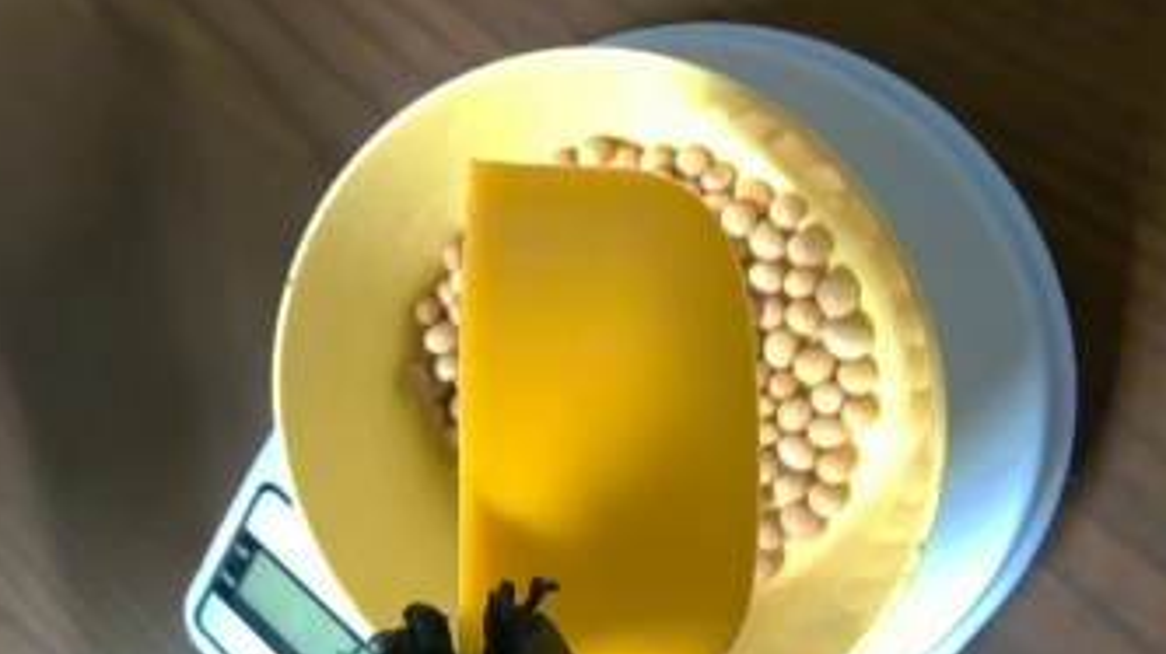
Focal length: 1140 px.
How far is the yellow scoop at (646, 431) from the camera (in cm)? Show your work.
Real size: about 3.0 cm
Endpoints: (463, 431), (754, 431)
Size in pixels = 754 - 463 = 291 px
Distance = focal length * real size / size in pixels = 1140 * 3.0 / 291 = 11.8 cm
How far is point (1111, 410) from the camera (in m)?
0.227
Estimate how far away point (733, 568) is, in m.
0.114
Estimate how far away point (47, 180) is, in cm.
35.1
